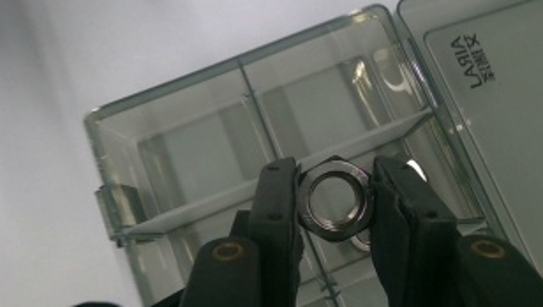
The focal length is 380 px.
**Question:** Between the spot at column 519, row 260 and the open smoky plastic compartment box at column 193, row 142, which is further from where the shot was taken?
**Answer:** open smoky plastic compartment box at column 193, row 142

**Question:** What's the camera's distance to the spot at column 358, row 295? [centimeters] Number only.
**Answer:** 17.5

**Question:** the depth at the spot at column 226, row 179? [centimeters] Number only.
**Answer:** 18.9

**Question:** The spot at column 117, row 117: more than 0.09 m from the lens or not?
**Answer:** Yes

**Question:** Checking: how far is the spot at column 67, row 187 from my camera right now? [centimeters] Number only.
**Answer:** 19.4

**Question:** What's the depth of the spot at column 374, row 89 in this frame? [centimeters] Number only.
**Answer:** 19.2

